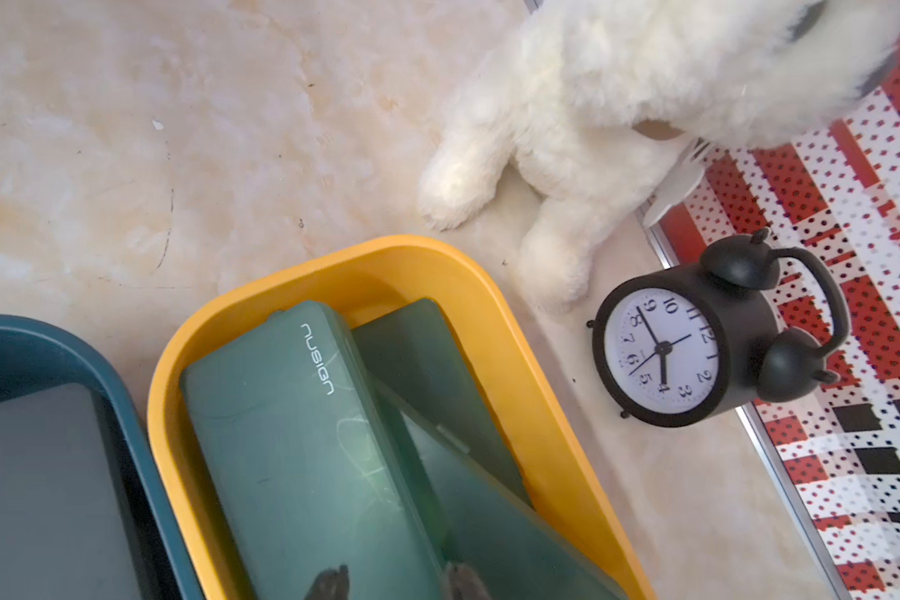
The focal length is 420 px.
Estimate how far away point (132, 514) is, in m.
0.159
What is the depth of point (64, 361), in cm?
16.9
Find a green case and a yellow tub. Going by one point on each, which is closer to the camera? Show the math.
Green case: at (309, 475), depth ≈ 15.6 cm
Yellow tub: at (368, 279), depth ≈ 21.4 cm
Compare the depths: 15.6 < 21.4
Closer to the camera: green case
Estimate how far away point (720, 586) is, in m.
0.279
